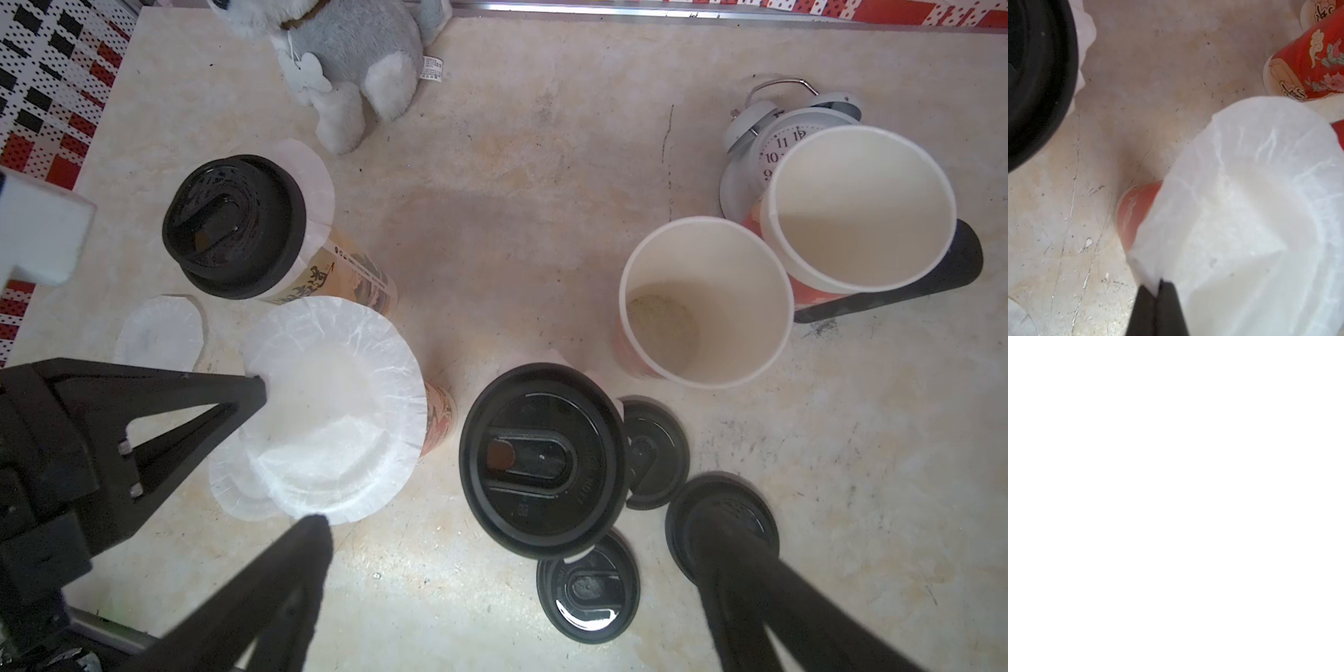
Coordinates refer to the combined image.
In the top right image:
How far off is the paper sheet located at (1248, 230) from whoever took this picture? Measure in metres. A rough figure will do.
0.12 metres.
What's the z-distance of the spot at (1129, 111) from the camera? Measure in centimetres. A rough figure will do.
28 centimetres.
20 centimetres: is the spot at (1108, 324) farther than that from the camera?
Yes.
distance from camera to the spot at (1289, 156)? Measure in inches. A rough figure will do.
5 inches.
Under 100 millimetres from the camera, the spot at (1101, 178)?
No.
